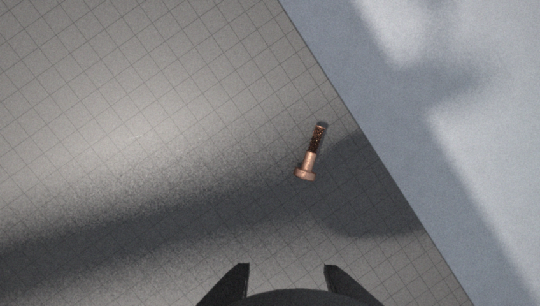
Input: You're trying to reach the bolt. Move left or right? Reply in plain English.
Output: The bolt lies to the gripper's right.
Input: Specify the displacement of the fingertips to the surface at (109, 146), resolved along the gripper's left-right, up-down and forward-back axes. Reply in plain English.
Output: The fingertips will meet the surface at (109, 146) after a gripper-frame move of 14 centimetres left, 5 centimetres up and 9 centimetres forward.
Input: Would you need to slide right to line up with the surface at (265, 94)? Answer yes or no.
Output: no
Input: Please estimate how far the bolt lies ahead of the gripper tips along its pointing axis. Reply in plain English.
Output: The approach depth from the fingertips to the bolt is about 9 centimetres.
Input: how far in front of the tool tip is the surface at (268, 43), along the approach
Reply in plain English.
Output: The axial distance from the jaws to the surface at (268, 43) is 12 centimetres.
